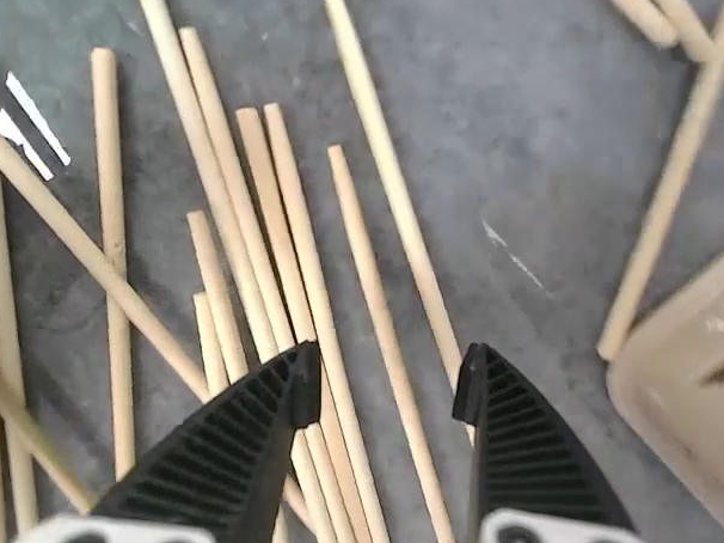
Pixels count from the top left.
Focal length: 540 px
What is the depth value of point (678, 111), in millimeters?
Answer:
153
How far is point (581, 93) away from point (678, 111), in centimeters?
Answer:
2.9
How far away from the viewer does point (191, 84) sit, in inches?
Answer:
5.9
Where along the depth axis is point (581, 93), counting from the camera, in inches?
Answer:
5.9
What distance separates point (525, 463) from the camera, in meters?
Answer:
0.091
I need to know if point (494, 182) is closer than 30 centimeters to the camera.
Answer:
Yes.
